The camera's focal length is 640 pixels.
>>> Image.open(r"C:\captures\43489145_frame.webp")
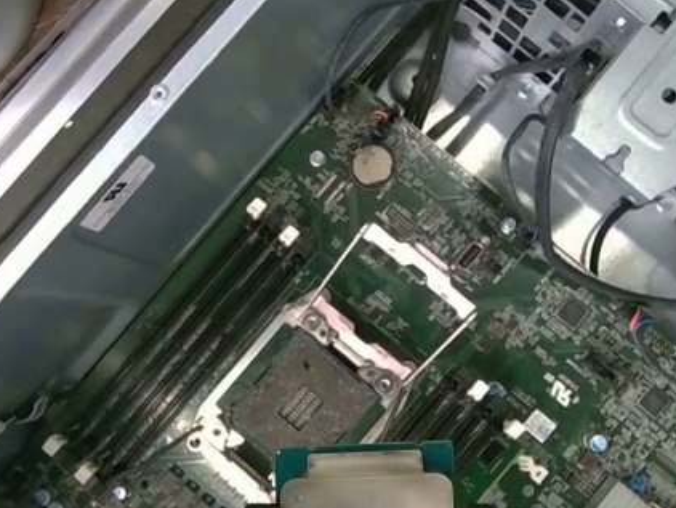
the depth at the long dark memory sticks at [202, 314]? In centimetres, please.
The camera is 31.3 cm from the long dark memory sticks at [202, 314].

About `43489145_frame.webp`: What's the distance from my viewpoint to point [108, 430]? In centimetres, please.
I'd say 30.5 cm.

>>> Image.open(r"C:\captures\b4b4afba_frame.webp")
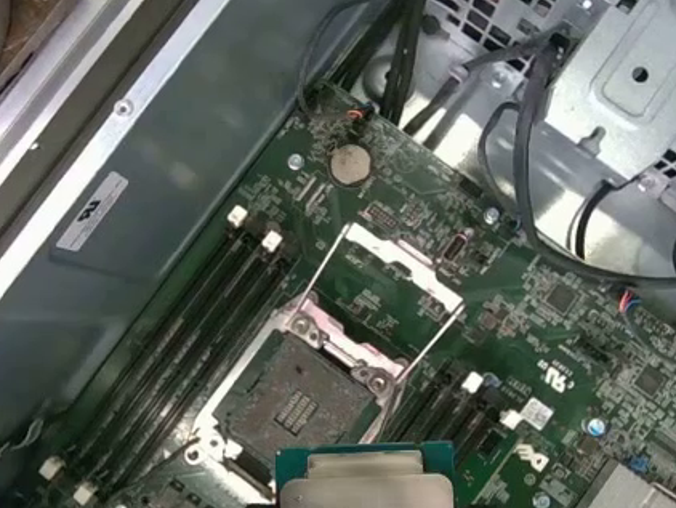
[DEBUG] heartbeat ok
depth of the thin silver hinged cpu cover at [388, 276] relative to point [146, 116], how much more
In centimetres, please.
Roughly 13.7 cm.

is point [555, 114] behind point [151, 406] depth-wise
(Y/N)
N

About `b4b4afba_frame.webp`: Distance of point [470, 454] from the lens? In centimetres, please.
The camera is 29.6 cm from point [470, 454].

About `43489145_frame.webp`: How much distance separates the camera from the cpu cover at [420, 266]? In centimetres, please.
I'd estimate 28.6 cm.

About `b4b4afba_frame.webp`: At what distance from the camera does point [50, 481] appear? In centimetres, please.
It's 30.3 cm away.

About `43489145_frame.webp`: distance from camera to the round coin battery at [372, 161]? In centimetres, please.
I'd say 31.7 cm.

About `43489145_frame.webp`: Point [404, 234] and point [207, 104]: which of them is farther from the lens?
Farther: point [404, 234]

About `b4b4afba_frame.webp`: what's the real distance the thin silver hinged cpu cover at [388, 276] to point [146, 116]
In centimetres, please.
About 16.5 cm, straight-line.

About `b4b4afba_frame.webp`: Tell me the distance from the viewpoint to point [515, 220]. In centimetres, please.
The depth is 31.3 cm.

